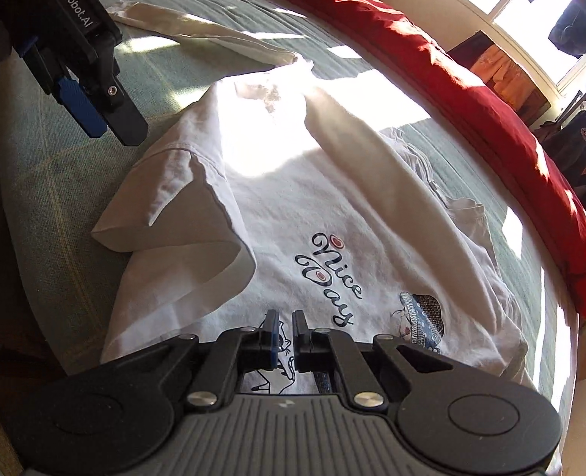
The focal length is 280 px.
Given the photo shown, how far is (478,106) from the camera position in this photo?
57.3cm

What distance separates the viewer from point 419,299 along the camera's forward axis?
0.797 feet

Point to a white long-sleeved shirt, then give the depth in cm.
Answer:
[333, 173], 28.1 cm

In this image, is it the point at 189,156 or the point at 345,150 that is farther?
the point at 345,150

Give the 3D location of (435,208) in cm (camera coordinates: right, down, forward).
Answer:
(15.1, -3.3, 27.3)

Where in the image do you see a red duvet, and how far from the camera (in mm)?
(466, 86), 585 mm

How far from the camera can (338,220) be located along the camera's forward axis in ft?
0.815

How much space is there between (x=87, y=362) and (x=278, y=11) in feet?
2.806

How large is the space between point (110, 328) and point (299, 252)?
0.472 feet

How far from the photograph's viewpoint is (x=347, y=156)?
0.964 feet

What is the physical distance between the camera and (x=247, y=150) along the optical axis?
9.98 inches

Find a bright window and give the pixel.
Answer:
[523,14]

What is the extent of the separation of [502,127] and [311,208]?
68.4cm

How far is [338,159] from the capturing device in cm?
29.4

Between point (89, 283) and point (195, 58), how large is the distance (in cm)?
31.6

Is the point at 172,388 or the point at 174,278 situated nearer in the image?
the point at 172,388

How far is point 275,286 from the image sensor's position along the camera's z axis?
0.633ft

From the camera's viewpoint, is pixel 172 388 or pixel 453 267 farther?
pixel 453 267

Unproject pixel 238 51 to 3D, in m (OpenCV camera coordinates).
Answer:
(-0.077, -0.275, 0.344)

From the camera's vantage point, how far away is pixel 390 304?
22.8cm
